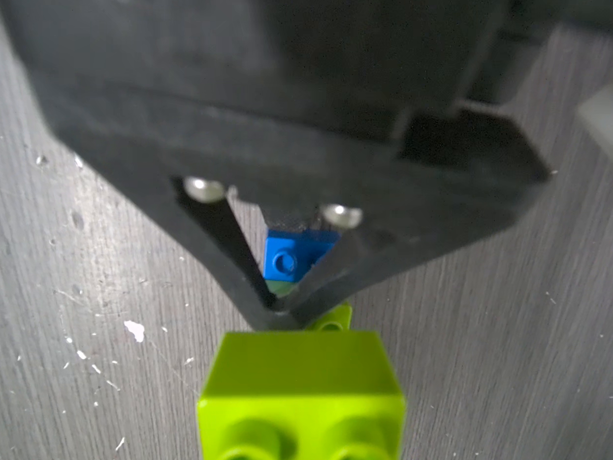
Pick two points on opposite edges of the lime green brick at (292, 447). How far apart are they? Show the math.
True size ≈ 3.5 cm
Edge pixels: (202, 447), (399, 447)
Size in pixels = 399 - 202 = 197 px
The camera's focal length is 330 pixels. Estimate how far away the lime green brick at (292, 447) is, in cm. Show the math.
Distance from the camera = focal length · true size / size in pixels = 330 · 3.5 / 197 = 5.9 cm
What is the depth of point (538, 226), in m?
0.15
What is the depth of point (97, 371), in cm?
15.8
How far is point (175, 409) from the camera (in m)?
0.17
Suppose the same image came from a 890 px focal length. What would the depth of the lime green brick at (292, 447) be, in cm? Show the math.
Distance from the camera = focal length · true size / size in pixels = 890 · 3.5 / 197 = 15.8 cm
